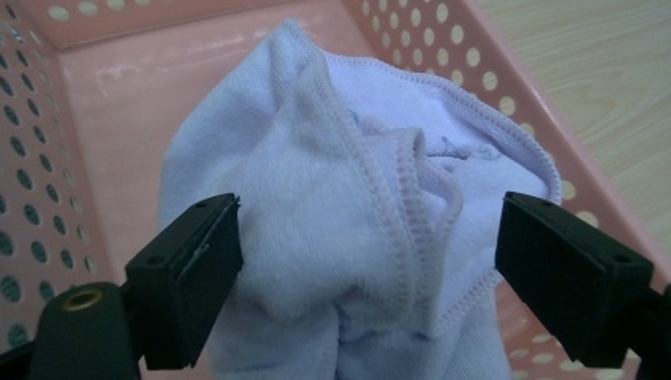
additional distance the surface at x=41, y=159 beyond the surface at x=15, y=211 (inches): 1.2
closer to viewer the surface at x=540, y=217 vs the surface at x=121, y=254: surface at x=540, y=217
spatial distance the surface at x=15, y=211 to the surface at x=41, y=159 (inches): 1.6
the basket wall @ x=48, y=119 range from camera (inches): 6.7
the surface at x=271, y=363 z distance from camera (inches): 4.4
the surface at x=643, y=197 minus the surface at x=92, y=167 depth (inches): 2.0
